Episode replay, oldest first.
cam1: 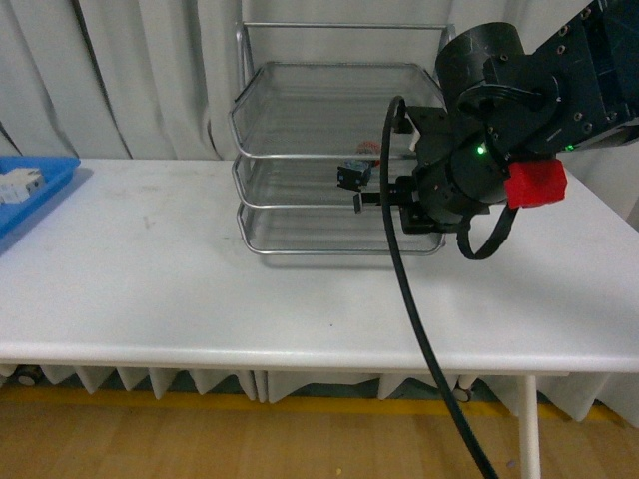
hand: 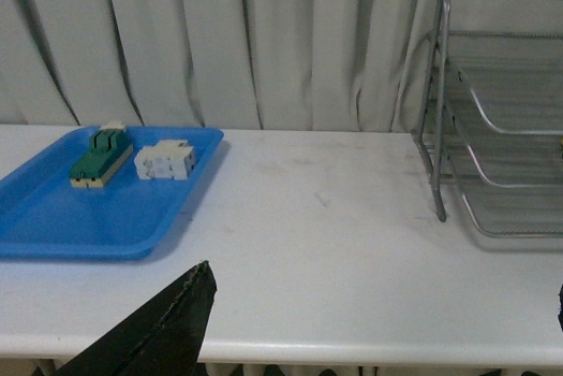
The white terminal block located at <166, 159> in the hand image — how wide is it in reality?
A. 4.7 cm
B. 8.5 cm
B

